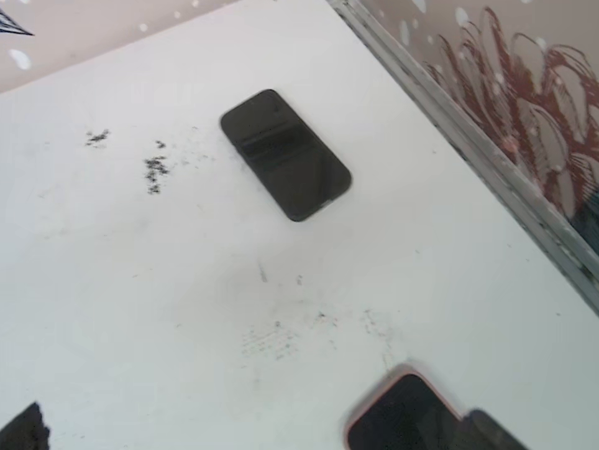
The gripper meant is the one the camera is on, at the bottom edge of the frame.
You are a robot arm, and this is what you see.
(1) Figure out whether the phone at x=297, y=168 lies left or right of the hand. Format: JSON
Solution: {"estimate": "right"}
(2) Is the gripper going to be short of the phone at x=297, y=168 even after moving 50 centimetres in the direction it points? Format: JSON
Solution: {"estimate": false}
